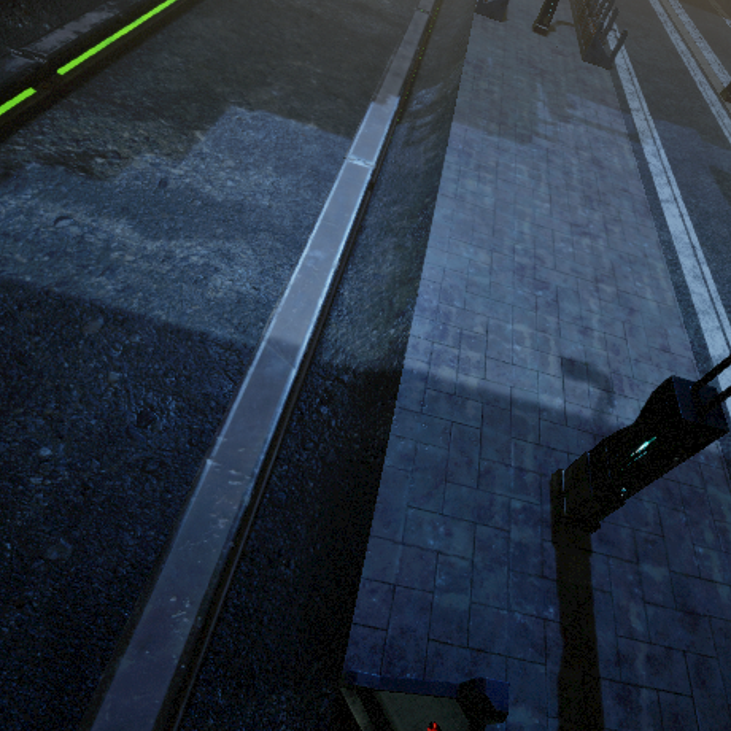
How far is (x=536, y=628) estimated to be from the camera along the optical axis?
5480mm

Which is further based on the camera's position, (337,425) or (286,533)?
(337,425)

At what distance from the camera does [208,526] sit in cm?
590

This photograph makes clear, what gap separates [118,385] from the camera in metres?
7.44

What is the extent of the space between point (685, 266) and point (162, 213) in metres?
10.4

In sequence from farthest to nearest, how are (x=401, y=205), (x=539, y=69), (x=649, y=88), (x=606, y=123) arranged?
(x=649, y=88) → (x=539, y=69) → (x=606, y=123) → (x=401, y=205)

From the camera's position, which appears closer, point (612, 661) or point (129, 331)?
point (612, 661)

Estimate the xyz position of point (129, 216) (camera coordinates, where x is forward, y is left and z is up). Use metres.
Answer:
(9.25, 4.08, 2.66)

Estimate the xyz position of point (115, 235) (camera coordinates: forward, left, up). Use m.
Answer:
(8.95, 4.16, 2.24)

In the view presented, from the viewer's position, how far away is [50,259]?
8.44 m

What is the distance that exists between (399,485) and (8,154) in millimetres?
9200

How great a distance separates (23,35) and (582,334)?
13195mm

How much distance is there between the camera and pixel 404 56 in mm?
13782

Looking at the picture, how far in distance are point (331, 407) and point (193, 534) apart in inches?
97.7

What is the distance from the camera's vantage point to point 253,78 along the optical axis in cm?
1278

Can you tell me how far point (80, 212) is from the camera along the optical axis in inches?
359

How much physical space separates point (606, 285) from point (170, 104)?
10.2m

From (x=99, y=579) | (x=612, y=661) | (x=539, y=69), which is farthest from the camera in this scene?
(x=539, y=69)

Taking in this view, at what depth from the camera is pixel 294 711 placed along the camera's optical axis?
5.26 metres

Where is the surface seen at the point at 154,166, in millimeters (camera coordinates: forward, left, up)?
(10152, 4055, 3955)

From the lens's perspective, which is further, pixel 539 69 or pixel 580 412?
pixel 539 69

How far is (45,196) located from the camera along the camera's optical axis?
917 centimetres

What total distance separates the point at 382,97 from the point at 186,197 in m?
5.63
